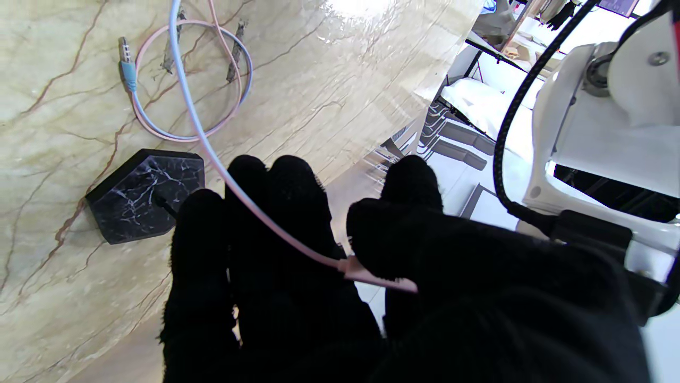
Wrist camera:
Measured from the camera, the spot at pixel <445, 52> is 75.9 cm away.
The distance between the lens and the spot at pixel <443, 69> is 85.3 cm.
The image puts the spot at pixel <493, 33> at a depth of 209.8 cm.
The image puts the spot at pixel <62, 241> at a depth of 21.5 cm.
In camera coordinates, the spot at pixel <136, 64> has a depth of 18.2 cm.
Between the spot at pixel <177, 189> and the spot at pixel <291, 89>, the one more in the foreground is the spot at pixel <177, 189>.
